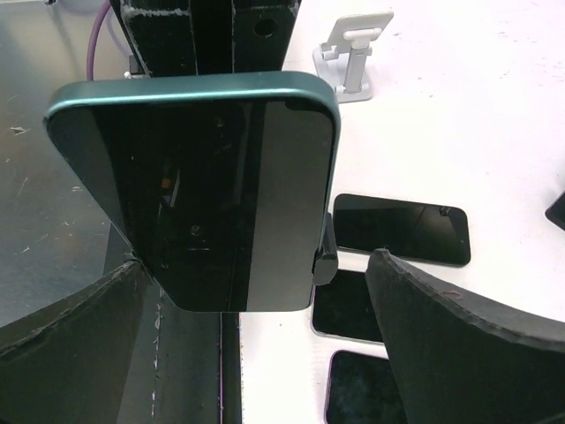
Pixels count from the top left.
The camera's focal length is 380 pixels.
Say which is more distant from the camera: the table at (501, 106) or the spare phones at (400, 228).
=> the table
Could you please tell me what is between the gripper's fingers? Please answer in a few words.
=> A phone with a teal edge
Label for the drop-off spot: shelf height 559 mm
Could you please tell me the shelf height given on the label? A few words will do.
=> 559 mm
Between pixel (418, 387) and the phone at (201, 190), which is further from where the shot was taken?
=> the phone at (201, 190)
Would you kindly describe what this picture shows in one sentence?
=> A teal-edged phone with a dark screen is seen close up between two dark gripper fingers, above a white surface with black phones and a small light-coloured stand.
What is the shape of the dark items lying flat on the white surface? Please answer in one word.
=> Rectangular
How far from the table at (501, 106) is the spare phones at (400, 228) (inches)? Roughly is fine.
=> 10 inches
